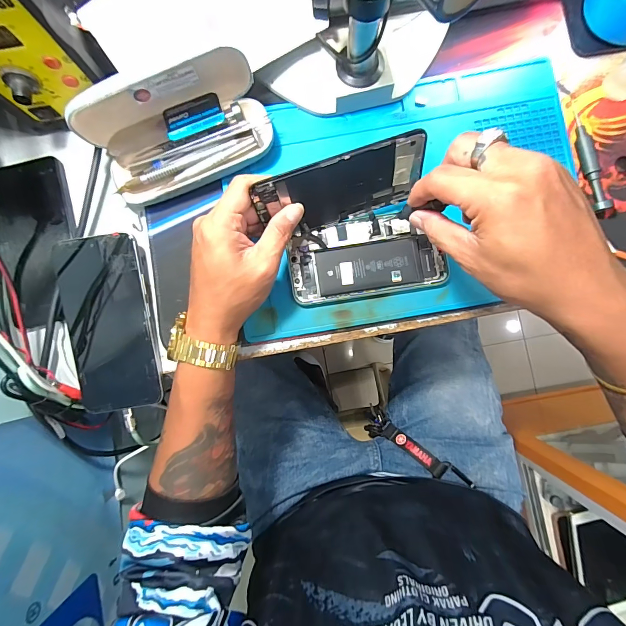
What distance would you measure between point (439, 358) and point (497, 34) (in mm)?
369

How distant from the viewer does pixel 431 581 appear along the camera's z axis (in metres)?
0.29

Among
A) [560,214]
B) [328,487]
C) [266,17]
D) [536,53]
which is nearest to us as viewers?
[560,214]

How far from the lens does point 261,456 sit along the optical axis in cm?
49.9

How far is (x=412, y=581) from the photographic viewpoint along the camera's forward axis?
0.28 m

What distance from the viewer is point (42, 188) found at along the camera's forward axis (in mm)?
348

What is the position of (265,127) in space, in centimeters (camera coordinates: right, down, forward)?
(-4.6, -17.7, 32.2)

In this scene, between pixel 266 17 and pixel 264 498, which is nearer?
pixel 266 17

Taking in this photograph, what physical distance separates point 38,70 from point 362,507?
20.58 inches

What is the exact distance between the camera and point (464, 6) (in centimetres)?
20.0

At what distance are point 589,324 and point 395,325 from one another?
0.522ft

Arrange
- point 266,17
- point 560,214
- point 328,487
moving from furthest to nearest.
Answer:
1. point 328,487
2. point 266,17
3. point 560,214

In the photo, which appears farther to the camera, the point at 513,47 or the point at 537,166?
the point at 513,47

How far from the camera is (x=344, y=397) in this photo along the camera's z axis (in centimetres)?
103.5

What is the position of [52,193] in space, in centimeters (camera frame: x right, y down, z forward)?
(-26.7, -12.2, 35.0)

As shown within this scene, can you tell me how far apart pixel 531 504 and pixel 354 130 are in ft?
2.50

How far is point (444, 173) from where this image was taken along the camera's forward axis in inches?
8.25

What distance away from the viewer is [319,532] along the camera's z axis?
0.36 m

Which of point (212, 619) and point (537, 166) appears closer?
point (537, 166)

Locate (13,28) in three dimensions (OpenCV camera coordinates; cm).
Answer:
(-21.8, -20.7, 24.9)

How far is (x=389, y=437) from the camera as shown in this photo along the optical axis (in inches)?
19.63

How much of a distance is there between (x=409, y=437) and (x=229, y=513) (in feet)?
0.89

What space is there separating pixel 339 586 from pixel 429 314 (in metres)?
0.26
